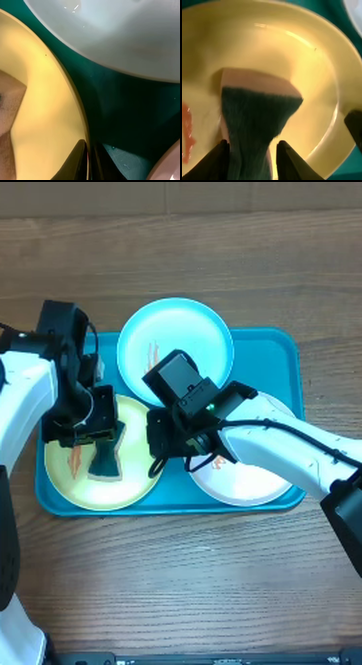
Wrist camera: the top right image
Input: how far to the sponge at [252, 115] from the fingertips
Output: ~19 mm
